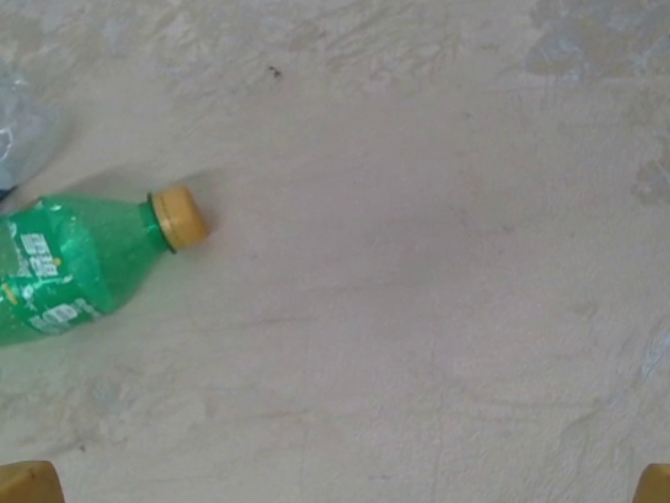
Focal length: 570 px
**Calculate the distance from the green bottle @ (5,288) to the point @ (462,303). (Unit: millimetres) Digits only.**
203

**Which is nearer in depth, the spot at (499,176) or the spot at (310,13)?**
spot at (499,176)

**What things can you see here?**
A bottle, some clear plastic, a pale worn surface and gripper tips

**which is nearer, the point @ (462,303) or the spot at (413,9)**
point @ (462,303)

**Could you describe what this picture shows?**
A green plastic bottle with an orange-yellow cap lies on its side on a pale, scuffed surface, with some clear plastic at the left edge and gripper tips in the bottom corners.

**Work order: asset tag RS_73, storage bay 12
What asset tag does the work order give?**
RS_73

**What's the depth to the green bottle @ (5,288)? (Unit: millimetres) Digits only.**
252

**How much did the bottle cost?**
Can't tell from the photo

